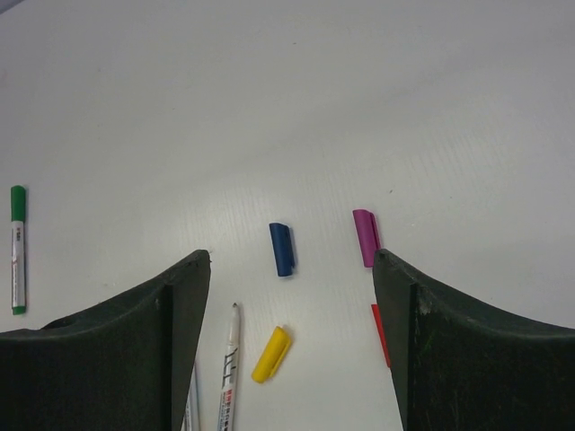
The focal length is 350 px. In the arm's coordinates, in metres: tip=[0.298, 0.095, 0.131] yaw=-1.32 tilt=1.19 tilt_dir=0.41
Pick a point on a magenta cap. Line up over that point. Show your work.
Magenta cap: pixel (366, 226)
Spot straight below the gripper: (349, 281)
Gap right in the picture ~ 0.015 m
Gap up in the picture ~ 0.036 m
Picture right, in the arm's axes = (cos(yaw), sin(yaw)) = (cos(-1.32), sin(-1.32)) = (0.248, -0.969)
Picture up, in the arm's axes = (-sin(yaw), cos(yaw)) = (0.969, 0.248)
Move = gap right * picture right + gap up * picture up = 0.015 * (0.248, -0.969) + 0.036 * (0.969, 0.248) = (0.039, -0.006) m
New position = tip + move = (0.298, 0.095) + (0.039, -0.006) = (0.337, 0.089) m
Distance to move = sqrt(0.039**2 + (-0.006)**2) = 0.039 m
Lined up already (within 0.02 m)? 0.039 >= 0.02, so no
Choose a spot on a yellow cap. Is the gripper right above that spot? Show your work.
Yellow cap: pixel (280, 341)
Spot straight below the gripper: (349, 281)
Gap right in the picture ~ -0.050 m
Gap up in the picture ~ -0.042 m
Picture right, in the arm's axes = (cos(yaw), sin(yaw)) = (cos(-1.32), sin(-1.32)) = (0.248, -0.969)
Picture up, in the arm's axes = (-sin(yaw), cos(yaw)) = (0.969, 0.248)
Move = gap right * picture right + gap up * picture up = -0.050 * (0.248, -0.969) + (-0.042) * (0.969, 0.248) = (-0.053, 0.038) m
New position = tip + move = (0.298, 0.095) + (-0.053, 0.038) = (0.245, 0.133) m
Distance to move = sqrt((-0.053)**2 + 0.038**2) = 0.065 m
Lined up (within 0.02 m)? 0.065 >= 0.02, so no
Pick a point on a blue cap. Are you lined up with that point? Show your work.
Blue cap: pixel (280, 231)
Spot straight below the gripper: (349, 281)
Gap right in the picture ~ -0.049 m
Gap up in the picture ~ 0.038 m
Picture right, in the arm's axes = (cos(yaw), sin(yaw)) = (cos(-1.32), sin(-1.32)) = (0.248, -0.969)
Picture up, in the arm's axes = (-sin(yaw), cos(yaw)) = (0.969, 0.248)
Move = gap right * picture right + gap up * picture up = -0.049 * (0.248, -0.969) + 0.038 * (0.969, 0.248) = (0.025, 0.057) m
New position = tip + move = (0.298, 0.095) + (0.025, 0.057) = (0.323, 0.152) m
Distance to move = sqrt(0.025**2 + 0.057**2) = 0.062 m
Lined up (within 0.02 m)? 0.062 >= 0.02, so no
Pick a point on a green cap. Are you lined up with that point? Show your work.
Green cap: pixel (19, 192)
Spot straight below the gripper: (349, 281)
Gap right in the picture ~ -0.360 m
Gap up in the picture ~ 0.107 m
Picture right, in the arm's axes = (cos(yaw), sin(yaw)) = (cos(-1.32), sin(-1.32)) = (0.248, -0.969)
Picture up, in the arm's axes = (-sin(yaw), cos(yaw)) = (0.969, 0.248)
Move = gap right * picture right + gap up * picture up = -0.360 * (0.248, -0.969) + 0.107 * (0.969, 0.248) = (0.014, 0.375) m
New position = tip + move = (0.298, 0.095) + (0.014, 0.375) = (0.312, 0.470) m
Distance to move = sqrt(0.014**2 + 0.375**2) = 0.375 m
Lined up (within 0.02 m)? 0.375 >= 0.02, so no
